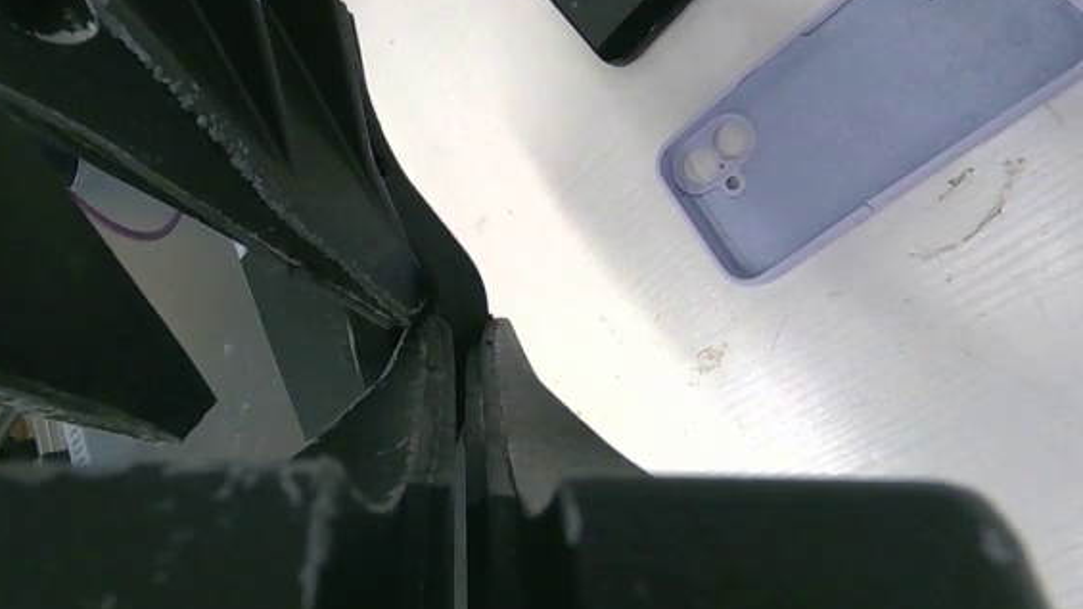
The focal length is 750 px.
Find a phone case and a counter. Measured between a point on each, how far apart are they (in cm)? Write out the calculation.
Phone case: at (882, 94), depth ≈ 28.0 cm
Counter: at (489, 104), depth ≈ 41.1 cm
Difference across the image ≈ 14.7 cm
Depth difference = 41.1 − 28.0 = 13.1 cm
Straight-line distance = √(difference across the image² + depth difference²) = √(14.7² + 13.1²) = 19.7 cm
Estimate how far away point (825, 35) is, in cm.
29.5
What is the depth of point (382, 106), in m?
0.469
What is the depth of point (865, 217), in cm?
28.4
